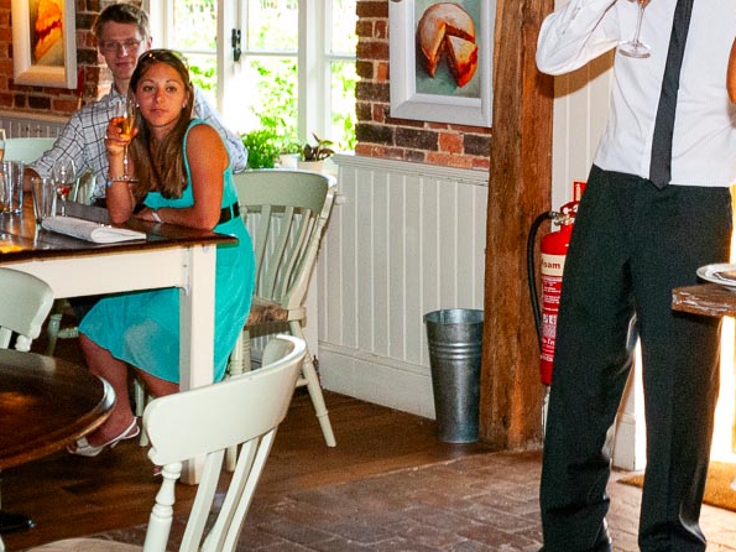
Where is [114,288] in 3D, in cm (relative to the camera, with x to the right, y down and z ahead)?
(-76, 3, 502)

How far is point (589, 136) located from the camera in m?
5.62

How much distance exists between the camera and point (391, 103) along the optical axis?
21.2 ft

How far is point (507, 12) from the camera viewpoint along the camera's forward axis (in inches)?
228

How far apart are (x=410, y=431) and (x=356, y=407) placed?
45cm

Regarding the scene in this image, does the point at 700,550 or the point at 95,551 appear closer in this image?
the point at 95,551

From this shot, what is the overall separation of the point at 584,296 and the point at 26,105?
5.09m

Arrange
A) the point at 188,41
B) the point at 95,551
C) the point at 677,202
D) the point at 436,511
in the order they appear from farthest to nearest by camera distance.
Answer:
the point at 188,41, the point at 436,511, the point at 677,202, the point at 95,551

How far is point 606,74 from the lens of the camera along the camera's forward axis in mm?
5508

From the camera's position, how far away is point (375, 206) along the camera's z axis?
657 cm

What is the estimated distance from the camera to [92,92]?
817 centimetres

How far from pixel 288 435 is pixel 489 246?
1.05 metres

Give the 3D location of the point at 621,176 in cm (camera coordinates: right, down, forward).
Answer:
(68, -26, 424)

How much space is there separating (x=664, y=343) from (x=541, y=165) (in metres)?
1.72

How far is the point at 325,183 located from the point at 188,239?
94cm

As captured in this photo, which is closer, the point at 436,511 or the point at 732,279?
the point at 732,279

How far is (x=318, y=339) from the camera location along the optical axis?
6.96m

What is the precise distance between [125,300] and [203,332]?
0.49m

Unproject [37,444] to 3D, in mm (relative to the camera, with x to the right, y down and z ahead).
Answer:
(-562, 286, 2888)

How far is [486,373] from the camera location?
5.97 metres

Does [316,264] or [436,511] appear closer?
[436,511]

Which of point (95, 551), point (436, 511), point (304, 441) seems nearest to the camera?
point (95, 551)

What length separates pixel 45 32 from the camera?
28.2 ft
